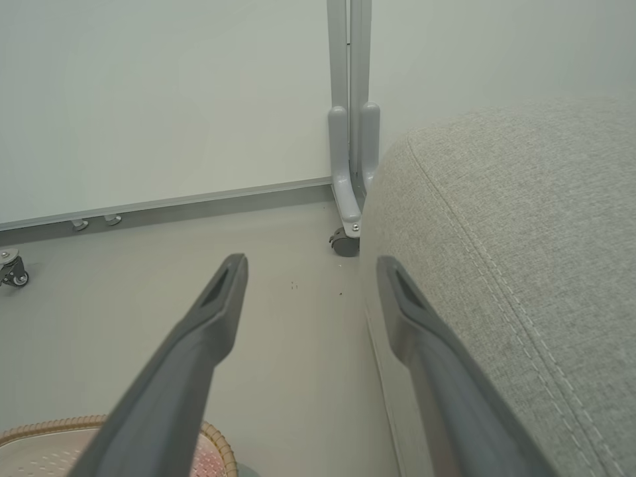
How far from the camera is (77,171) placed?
663mm

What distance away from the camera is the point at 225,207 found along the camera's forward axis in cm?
82.7

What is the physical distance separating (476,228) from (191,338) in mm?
199

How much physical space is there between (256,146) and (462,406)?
0.686 metres

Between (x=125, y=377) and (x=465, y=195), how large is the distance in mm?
552

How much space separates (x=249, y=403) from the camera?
1.514 feet

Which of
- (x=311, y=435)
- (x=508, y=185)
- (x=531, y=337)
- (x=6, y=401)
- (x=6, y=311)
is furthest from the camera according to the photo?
(x=6, y=311)

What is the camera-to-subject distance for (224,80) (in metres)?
0.596

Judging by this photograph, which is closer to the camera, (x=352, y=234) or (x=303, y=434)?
(x=303, y=434)

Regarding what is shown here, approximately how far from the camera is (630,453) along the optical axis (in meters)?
0.120

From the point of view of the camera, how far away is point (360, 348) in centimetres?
51.7

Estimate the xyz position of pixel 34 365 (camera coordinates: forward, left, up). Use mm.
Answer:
(523, 495, -222)

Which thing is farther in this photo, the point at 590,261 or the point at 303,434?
the point at 303,434

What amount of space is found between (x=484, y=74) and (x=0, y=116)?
949 millimetres

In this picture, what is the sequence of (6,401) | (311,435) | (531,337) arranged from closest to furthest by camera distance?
(531,337), (311,435), (6,401)

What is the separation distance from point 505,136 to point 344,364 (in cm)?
37.5

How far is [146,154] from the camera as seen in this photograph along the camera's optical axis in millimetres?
663

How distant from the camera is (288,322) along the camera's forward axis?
0.558 meters

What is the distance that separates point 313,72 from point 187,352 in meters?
0.638

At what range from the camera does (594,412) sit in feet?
0.438

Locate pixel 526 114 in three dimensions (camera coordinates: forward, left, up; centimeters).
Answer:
(29.1, -18.4, 10.9)

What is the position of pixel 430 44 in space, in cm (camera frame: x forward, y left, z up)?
(60.2, -20.7, 35.8)

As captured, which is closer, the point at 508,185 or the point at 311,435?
the point at 508,185
